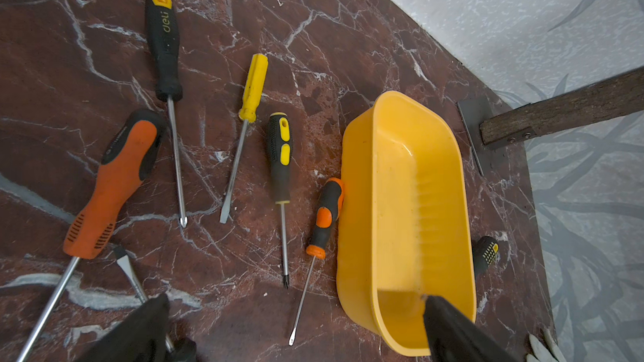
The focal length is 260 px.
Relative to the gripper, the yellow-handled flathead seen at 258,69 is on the left.
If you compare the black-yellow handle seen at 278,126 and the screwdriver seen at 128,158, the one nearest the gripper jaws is the screwdriver.
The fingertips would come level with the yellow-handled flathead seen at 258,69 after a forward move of 8 inches.
